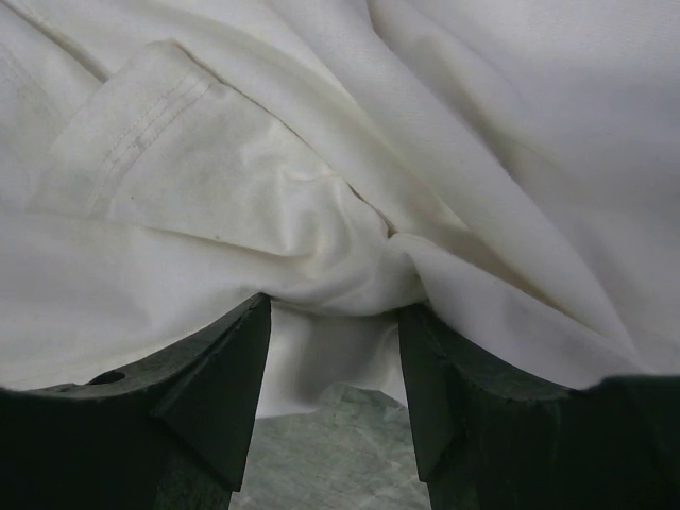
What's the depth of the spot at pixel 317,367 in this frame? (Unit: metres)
0.154 m or so.
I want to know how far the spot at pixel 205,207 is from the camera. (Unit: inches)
Around 5.6 in.
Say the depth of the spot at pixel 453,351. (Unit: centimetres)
Depth: 9.2 cm.
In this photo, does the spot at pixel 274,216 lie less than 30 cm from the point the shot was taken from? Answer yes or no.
Yes.
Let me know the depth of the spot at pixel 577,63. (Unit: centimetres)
10.7 cm.
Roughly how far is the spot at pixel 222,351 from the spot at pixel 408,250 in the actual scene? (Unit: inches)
Just about 2.3 in.
